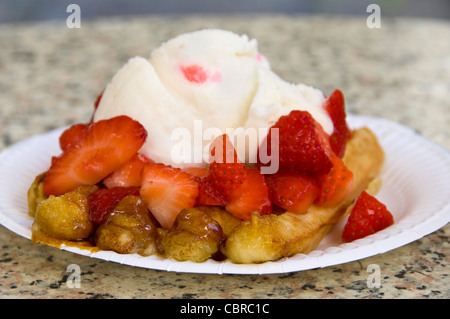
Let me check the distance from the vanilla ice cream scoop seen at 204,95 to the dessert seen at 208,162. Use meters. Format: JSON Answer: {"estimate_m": 0.030}
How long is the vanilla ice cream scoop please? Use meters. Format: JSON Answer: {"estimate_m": 0.098}
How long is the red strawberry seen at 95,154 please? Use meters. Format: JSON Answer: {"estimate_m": 0.049}
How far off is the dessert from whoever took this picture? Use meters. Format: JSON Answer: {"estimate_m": 0.417}
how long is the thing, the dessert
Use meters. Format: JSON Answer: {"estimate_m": 0.148}
